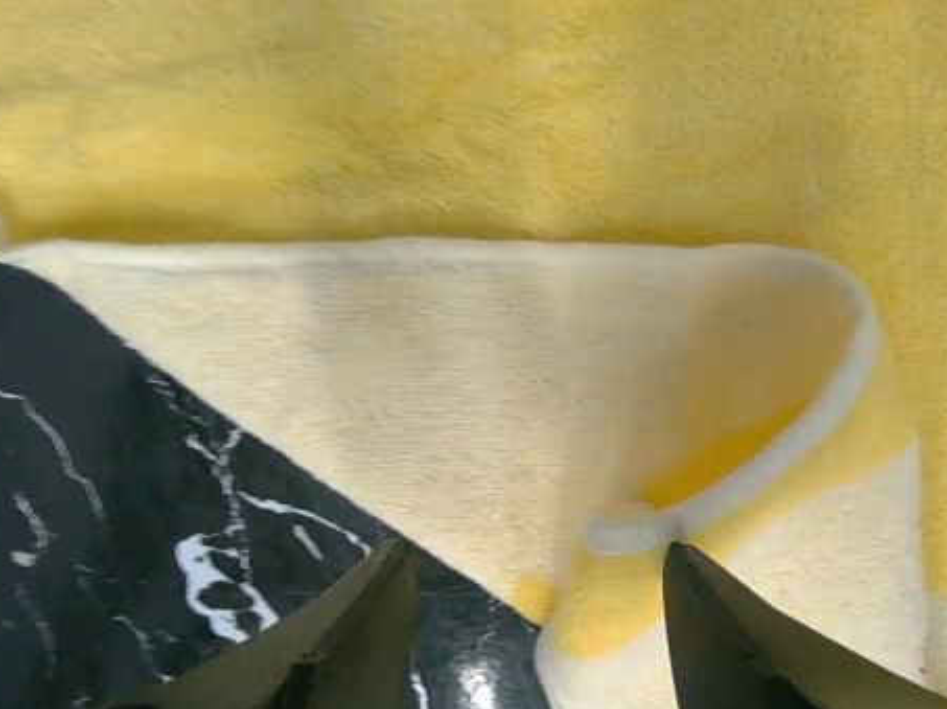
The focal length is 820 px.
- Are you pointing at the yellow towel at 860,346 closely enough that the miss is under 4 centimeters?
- nope
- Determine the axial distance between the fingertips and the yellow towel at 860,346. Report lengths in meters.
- 0.05 meters
